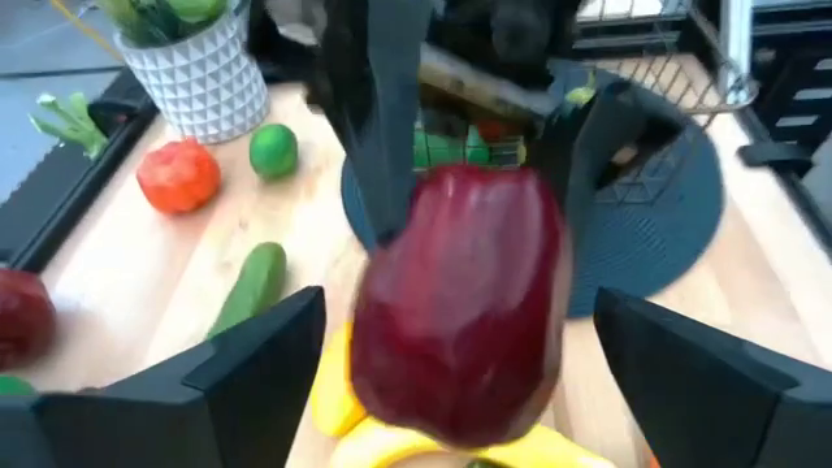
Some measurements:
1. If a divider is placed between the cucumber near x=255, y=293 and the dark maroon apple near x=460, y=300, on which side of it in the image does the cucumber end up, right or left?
Left.
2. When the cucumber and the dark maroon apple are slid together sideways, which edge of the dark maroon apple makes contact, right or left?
Left.
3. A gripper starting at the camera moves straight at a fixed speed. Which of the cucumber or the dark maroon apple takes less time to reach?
The dark maroon apple.
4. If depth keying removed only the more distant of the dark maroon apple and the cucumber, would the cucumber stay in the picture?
No.
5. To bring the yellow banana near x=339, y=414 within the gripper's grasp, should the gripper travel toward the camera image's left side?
Yes.
